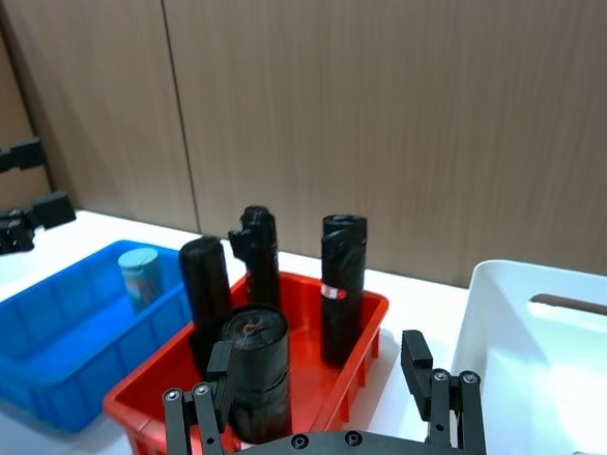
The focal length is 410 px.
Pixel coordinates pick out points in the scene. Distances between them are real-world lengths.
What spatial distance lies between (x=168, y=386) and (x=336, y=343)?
0.170 meters

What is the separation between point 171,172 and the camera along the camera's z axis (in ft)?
2.425

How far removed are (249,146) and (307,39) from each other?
7.34 inches

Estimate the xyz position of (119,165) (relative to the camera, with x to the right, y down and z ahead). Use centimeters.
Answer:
(-35.5, -12.0, 78.7)

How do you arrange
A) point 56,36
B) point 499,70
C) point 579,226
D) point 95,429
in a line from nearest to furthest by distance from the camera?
point 95,429, point 499,70, point 579,226, point 56,36

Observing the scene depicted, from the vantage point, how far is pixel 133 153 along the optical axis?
29.89 inches

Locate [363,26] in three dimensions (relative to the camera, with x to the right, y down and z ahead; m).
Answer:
(0.074, -0.249, 0.498)

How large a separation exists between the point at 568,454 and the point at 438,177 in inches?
12.76

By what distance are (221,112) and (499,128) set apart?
1.323 feet

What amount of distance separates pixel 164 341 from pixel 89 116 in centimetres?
50.8

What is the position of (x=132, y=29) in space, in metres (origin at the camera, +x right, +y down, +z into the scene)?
(-0.274, -0.317, 0.645)

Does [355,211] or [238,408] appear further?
[355,211]

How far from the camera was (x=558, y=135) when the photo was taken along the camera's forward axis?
45.4cm

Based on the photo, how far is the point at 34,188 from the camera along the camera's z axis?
0.860 m

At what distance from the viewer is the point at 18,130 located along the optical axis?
0.810 m

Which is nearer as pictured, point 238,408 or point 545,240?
point 238,408

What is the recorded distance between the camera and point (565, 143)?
45.4cm

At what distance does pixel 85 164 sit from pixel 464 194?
0.724 m

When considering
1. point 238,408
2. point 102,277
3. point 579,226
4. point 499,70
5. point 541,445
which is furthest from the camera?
point 102,277

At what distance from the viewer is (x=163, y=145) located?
720mm

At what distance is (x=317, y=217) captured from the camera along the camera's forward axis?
0.643m

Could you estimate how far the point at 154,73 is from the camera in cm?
66.2

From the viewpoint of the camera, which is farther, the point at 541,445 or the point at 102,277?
the point at 102,277
